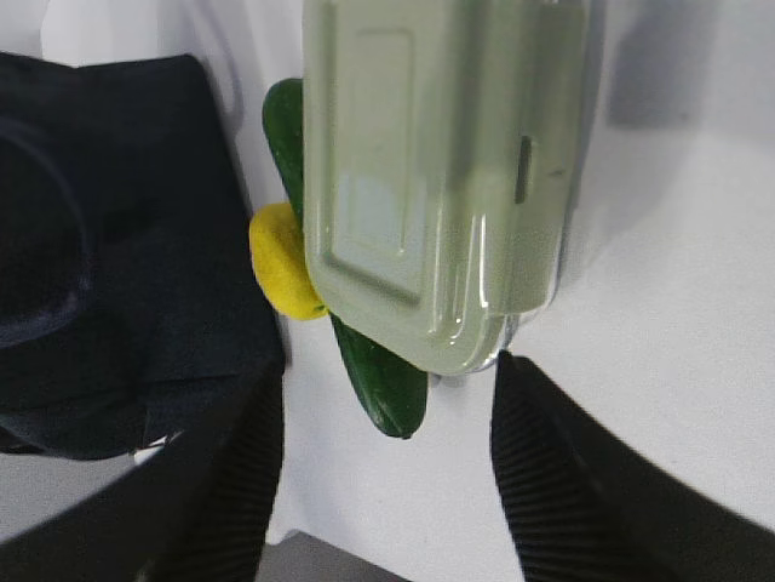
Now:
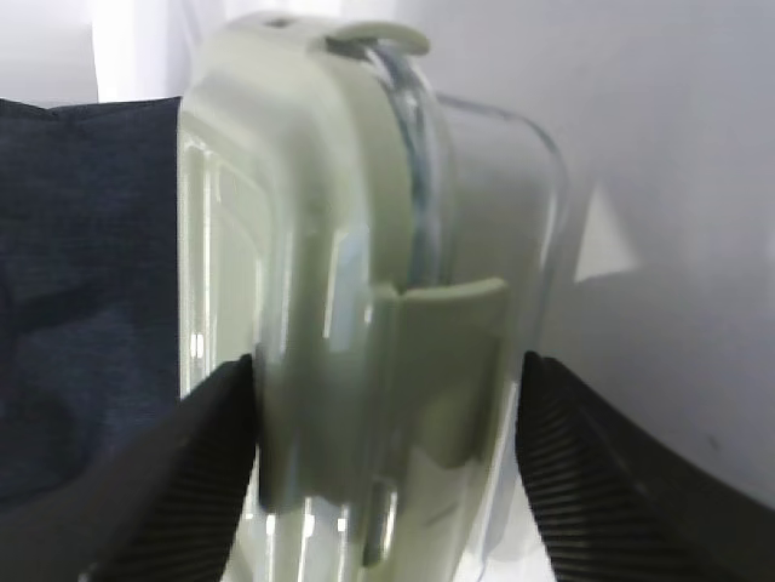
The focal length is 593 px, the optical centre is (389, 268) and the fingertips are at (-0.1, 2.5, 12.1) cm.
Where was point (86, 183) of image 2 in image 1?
[123, 119]
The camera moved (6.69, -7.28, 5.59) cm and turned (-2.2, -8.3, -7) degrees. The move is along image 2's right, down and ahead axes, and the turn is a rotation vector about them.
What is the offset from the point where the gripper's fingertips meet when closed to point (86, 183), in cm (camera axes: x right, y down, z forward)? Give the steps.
Same point in image 1: (123, 119)
Lens distortion: small
With the camera's turn undone = (123, 119) rotated by (2.2, 8.3, 7) degrees = (238, 78)
Disparity in x = 238 - 86 = 152 px
Pixels from centre = 238 - 389 = -151 px
Depth = (focal length * move right - pixels from centre * move ahead) / disparity = (593 * 6.69 - (-151) * 5.59) / 152 = (3967.17 - (-844.09)) / 152 = 4811.26 / 152 = 31.7 cm
Right of the camera = (x - centre x) * depth / focal length = (86 - 389) * 31.7 / 593 = -16.2 cm
Down from the camera = (y - centre y) * depth / focal length = (183 - 268) * 31.7 / 593 = -4.5 cm
From the fingertips = (right, down, depth) - fingertips = (-16.2, -4.5, 31.7) - (-0.1, 2.5, 12.1) = (-16.1, -7.0, 19.6) cm
Between the fingers? no
